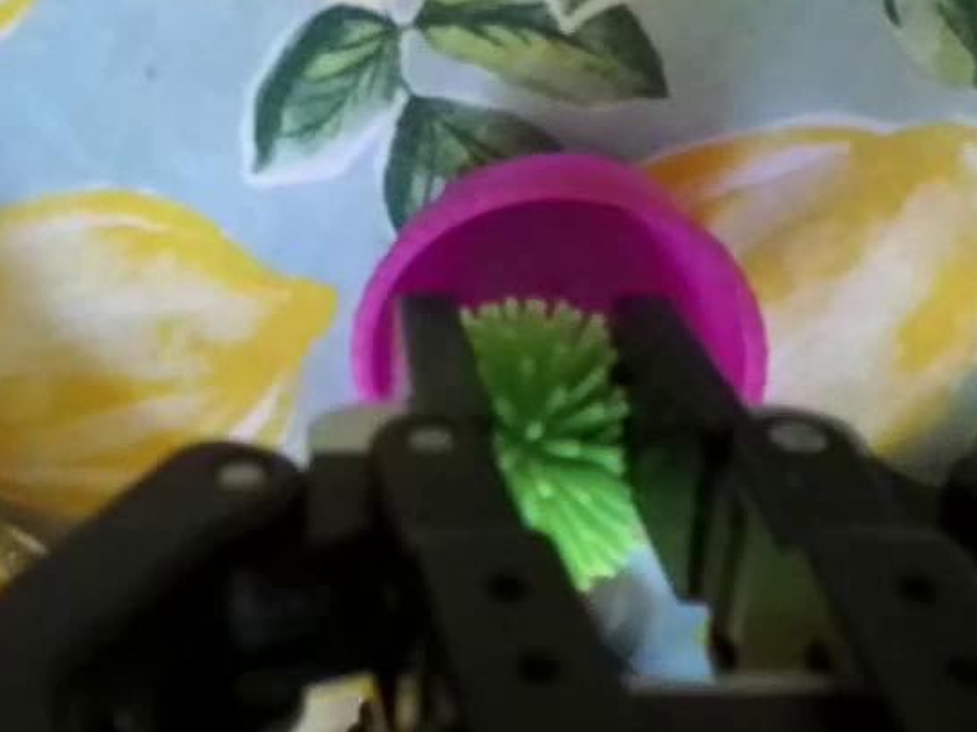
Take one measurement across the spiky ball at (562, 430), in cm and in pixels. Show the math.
True size ≈ 3.6 cm
Edge pixels: (529, 299), (600, 580)
Apparent size = √((600 − 529)² + (580 − 299)²) = 290 px
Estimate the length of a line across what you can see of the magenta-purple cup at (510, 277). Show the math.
True size ≈ 5.5 cm
Edge pixels: (372, 276), (745, 280)
Apparent size = √((745 − 372)² + (280 − 276)²) = 373 px
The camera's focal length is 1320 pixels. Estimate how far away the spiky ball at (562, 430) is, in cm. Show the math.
Distance = focal length × true size / apparent size = 1320 × 3.6 / 290 = 16.4 cm
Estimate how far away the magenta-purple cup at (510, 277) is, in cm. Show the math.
Distance = focal length × true size / apparent size = 1320 × 5.5 / 373 = 19.5 cm
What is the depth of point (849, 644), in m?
0.09
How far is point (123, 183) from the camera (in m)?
0.23
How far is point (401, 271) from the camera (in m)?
0.20
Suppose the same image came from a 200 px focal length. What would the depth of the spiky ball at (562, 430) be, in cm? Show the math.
Distance = focal length × true size / apparent size = 200 × 3.6 / 290 = 2.5 cm
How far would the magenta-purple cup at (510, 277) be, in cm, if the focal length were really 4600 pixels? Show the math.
Distance = focal length × true size / apparent size = 4600 × 5.5 / 373 = 67.8 cm
